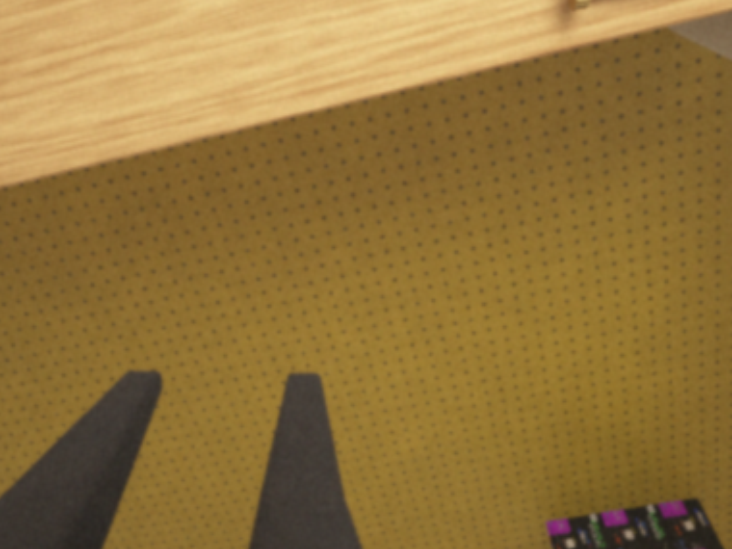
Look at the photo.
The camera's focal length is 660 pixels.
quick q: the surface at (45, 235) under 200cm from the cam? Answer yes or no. Yes.
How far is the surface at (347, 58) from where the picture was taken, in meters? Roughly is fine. Depth: 0.29m.
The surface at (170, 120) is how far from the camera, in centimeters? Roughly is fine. 31cm, roughly.
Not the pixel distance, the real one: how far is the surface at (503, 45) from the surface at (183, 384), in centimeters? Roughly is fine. About 118cm apart.
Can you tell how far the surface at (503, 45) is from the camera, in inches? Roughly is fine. About 11in from the camera.
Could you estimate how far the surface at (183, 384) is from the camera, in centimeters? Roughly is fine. It's roughly 134cm from the lens.
